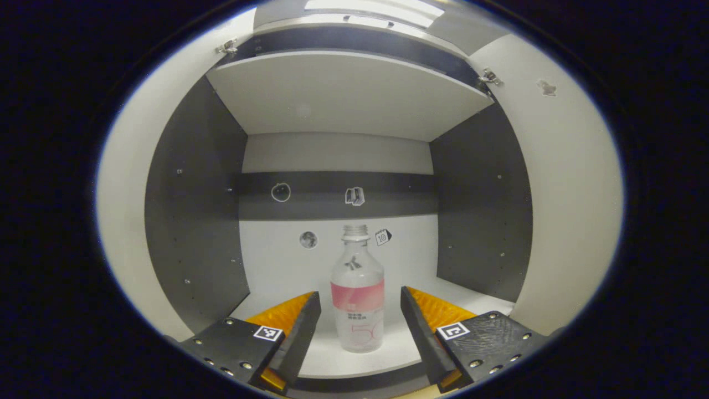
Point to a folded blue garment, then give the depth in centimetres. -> not in view
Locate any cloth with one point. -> can't see any cloth
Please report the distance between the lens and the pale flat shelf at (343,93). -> 26.0cm
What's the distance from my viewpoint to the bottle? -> 16.1cm
